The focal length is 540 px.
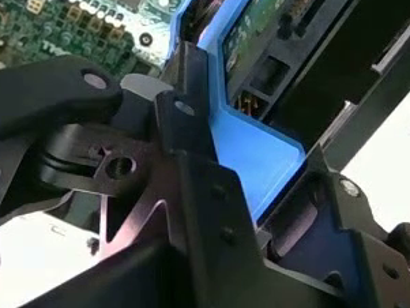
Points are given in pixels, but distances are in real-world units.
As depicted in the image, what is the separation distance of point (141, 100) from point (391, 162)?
1.471 feet

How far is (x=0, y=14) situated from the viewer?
431 mm

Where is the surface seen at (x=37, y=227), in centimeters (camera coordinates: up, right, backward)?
(-4.7, -10.9, -35.1)

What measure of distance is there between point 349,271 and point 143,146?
0.154 feet

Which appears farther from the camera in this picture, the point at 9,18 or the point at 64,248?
the point at 9,18

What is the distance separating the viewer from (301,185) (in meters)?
0.135

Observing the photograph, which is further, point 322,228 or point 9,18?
point 9,18

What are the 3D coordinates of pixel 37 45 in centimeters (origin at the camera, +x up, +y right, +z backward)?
(9.1, -14.0, -44.5)

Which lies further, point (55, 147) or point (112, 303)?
point (55, 147)

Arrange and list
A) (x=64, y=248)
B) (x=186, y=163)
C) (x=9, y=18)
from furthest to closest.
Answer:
(x=9, y=18), (x=64, y=248), (x=186, y=163)

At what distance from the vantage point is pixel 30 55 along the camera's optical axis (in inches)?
17.67

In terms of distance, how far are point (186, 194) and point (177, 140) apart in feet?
0.066

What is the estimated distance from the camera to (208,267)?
2.92 inches

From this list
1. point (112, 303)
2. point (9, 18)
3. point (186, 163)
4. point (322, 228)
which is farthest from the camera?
point (9, 18)

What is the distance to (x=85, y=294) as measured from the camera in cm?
7.1

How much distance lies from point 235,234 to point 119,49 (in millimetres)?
385

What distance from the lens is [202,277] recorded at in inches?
2.83

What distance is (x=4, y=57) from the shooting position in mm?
448

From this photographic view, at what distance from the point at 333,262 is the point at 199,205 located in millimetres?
35

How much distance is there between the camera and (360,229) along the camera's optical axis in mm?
111

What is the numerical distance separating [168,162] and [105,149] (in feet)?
0.060

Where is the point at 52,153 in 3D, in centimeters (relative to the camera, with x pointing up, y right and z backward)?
(0.0, -3.0, -10.6)

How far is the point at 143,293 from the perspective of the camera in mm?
75
